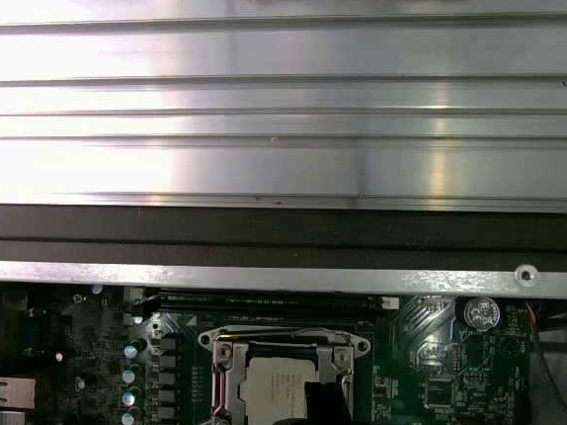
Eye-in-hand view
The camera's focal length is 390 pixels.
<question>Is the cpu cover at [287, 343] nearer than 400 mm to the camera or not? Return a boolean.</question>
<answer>true</answer>
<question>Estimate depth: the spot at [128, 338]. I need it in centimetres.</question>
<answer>The spot at [128, 338] sits about 24.0 cm away.</answer>
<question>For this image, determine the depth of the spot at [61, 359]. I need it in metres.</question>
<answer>Its depth is about 0.237 m.</answer>
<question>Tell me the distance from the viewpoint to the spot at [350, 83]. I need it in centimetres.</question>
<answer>Its depth is about 20.7 cm.</answer>
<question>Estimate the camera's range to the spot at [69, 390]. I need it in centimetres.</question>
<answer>Approximately 23.7 cm.</answer>
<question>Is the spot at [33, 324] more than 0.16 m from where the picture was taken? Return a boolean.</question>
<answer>true</answer>
